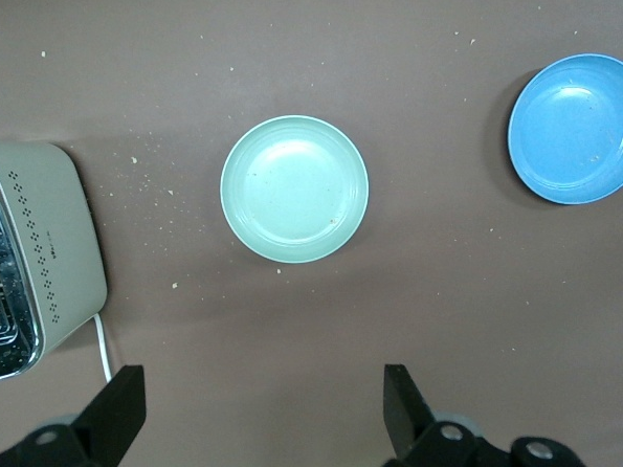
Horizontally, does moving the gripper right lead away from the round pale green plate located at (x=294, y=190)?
No.

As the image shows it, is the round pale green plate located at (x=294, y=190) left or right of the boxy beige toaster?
Right.

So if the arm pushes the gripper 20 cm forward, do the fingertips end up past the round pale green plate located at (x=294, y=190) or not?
No.

